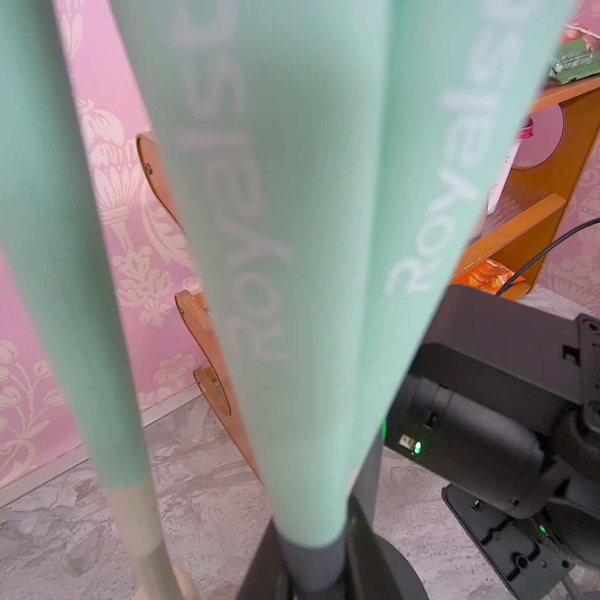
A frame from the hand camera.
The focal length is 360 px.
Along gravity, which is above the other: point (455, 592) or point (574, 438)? point (574, 438)
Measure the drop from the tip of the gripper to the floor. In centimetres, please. roughly 26.4 cm
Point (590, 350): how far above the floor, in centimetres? roughly 27.6 cm
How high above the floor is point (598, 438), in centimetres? roughly 27.3 cm
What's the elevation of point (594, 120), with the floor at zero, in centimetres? roughly 24.6 cm
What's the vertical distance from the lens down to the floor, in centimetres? roughly 36.4 cm
